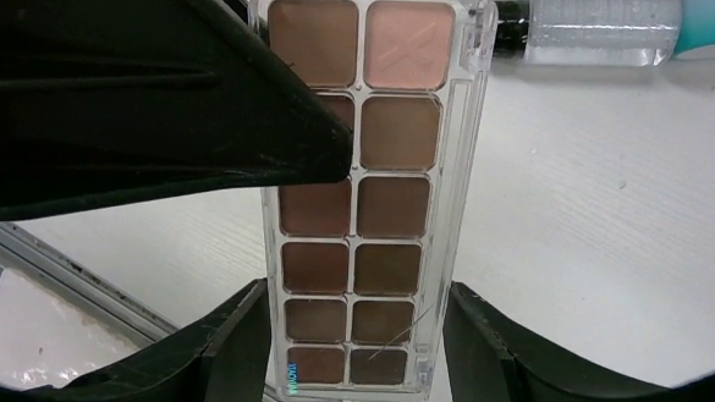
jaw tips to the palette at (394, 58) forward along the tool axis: 1.5 cm
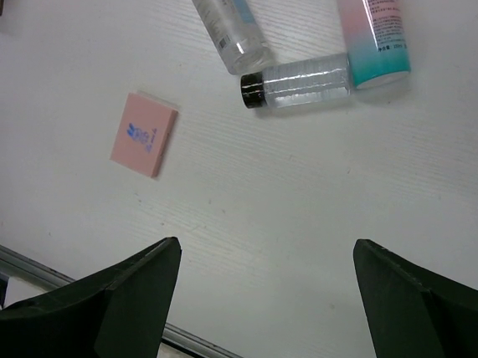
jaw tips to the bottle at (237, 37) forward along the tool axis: 19.3 cm
